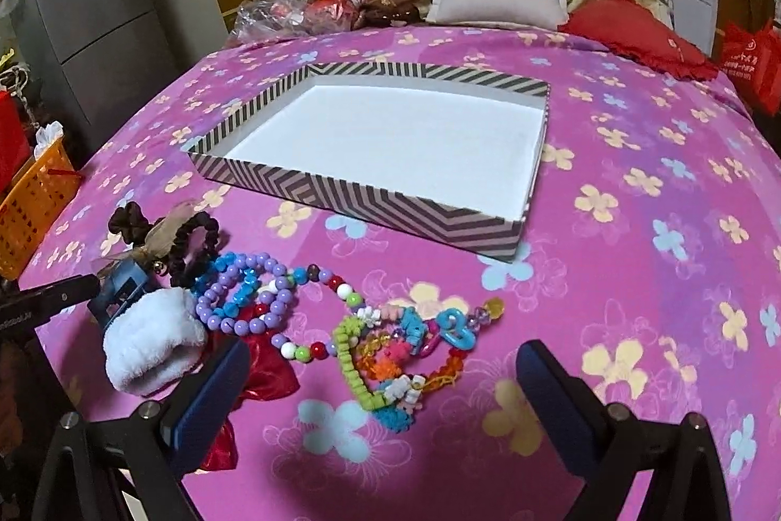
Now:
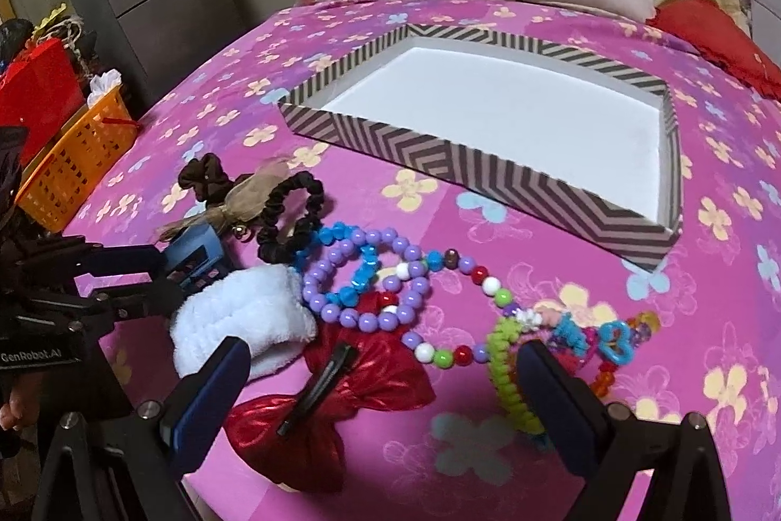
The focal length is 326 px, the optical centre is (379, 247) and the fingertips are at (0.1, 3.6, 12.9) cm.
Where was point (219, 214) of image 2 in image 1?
[141, 253]
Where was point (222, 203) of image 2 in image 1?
[143, 243]
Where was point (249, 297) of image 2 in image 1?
[155, 313]
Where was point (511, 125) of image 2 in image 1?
[383, 150]
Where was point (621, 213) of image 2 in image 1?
[459, 213]
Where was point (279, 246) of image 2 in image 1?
[182, 275]
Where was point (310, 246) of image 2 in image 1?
[207, 273]
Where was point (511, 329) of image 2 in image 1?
[353, 324]
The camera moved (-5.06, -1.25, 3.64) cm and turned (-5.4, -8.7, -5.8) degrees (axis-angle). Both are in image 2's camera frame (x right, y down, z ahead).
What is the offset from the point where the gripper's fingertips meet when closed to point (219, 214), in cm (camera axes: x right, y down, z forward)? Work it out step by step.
Same point in image 1: (141, 253)
Lens distortion: significant, but it mostly cancels in the depth
Corrected for the turn = (141, 253) rotated by (5.4, 8.7, 5.8) degrees = (211, 203)
Shift in y = 203 - 214 = -11 px
Pixels from centre = 203 - 247 = -44 px
Depth = (focal length · move down - pixels from centre · move ahead) / shift = (326 · (-1.25) - (-44) · 3.64) / (-11) = (-407.5 - (-160.16)) / (-11) = -247.34 / (-11) = 22.5 cm
Right of the camera ≈ -12.1 cm
Down from the camera ≈ -2.5 cm
From the fingertips = (right, down, depth) - fingertips = (-12.1, -2.5, 22.5) - (0.1, 3.6, 12.9) = (-12.2, -6.1, 9.6) cm
If I closed now, would that point be between the fingertips? no
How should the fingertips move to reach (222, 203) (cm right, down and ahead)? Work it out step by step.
Same point in image 1: (143, 243)
Lens distortion: too large to triangulate
Depth ≈ 24.0 cm
Right of the camera ≈ -12.7 cm
Down from the camera ≈ -3.6 cm
From the fingertips = (right, down, depth) - fingertips = (-12.7, -3.6, 24.0) - (0.1, 3.6, 12.9) = (-12.8, -7.2, 11.1) cm
If I closed now, would that point be between the fingertips? no
